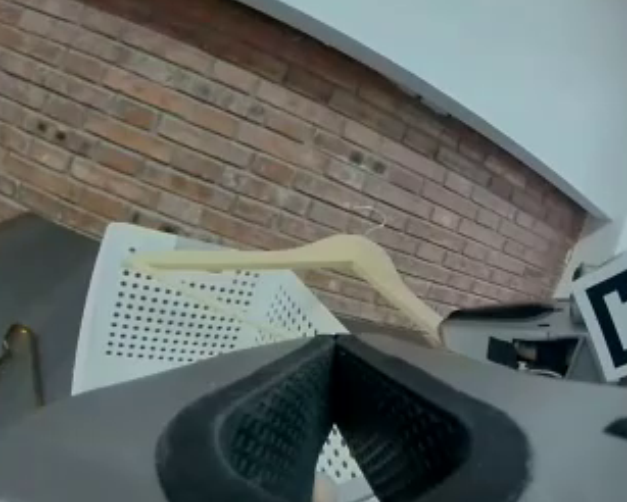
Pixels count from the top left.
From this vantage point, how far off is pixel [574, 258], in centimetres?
114.0
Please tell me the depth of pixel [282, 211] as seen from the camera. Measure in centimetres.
79.6
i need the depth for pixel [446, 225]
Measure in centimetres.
93.1
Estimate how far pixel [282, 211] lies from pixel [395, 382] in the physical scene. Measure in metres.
0.733
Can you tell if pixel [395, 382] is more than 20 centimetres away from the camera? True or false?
False.
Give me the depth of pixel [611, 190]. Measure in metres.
0.928
